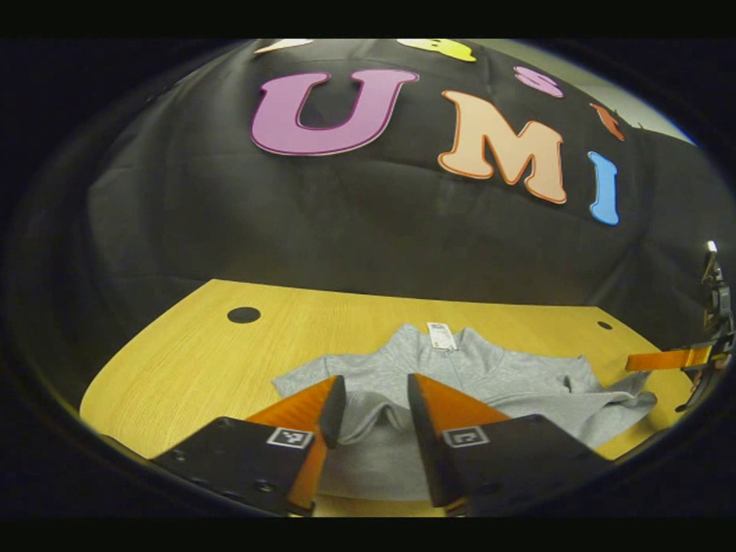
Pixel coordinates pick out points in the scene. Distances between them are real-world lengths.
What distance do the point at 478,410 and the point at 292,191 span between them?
52.4 cm

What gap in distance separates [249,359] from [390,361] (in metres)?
0.193

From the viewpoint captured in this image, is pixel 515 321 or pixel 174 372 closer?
pixel 174 372

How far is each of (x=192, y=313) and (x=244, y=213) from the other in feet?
0.883

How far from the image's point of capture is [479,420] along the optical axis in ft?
0.259

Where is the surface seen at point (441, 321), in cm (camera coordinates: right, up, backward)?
(14.8, -10.4, -47.9)

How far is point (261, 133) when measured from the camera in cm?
41.0

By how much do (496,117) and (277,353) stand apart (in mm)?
664

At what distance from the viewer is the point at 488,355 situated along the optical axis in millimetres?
323

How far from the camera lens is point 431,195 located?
1.601 feet

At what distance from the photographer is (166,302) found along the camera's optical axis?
51.2 centimetres

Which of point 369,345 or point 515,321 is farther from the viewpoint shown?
point 515,321

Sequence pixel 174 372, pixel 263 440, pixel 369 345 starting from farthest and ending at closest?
pixel 369 345
pixel 174 372
pixel 263 440

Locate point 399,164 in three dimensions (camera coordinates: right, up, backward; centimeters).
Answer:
(6.0, 25.6, -45.6)

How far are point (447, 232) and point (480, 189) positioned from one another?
0.444 ft

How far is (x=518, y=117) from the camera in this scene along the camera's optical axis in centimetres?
38.1

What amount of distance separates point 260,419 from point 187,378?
0.260m

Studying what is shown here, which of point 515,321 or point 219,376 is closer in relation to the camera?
point 219,376

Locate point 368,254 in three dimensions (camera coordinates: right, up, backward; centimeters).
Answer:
(0.0, 5.4, -54.9)

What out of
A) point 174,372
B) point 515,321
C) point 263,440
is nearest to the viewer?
point 263,440

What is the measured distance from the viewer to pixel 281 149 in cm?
42.9

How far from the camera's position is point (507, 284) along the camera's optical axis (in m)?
0.556

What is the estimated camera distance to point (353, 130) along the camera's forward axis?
42.2 cm
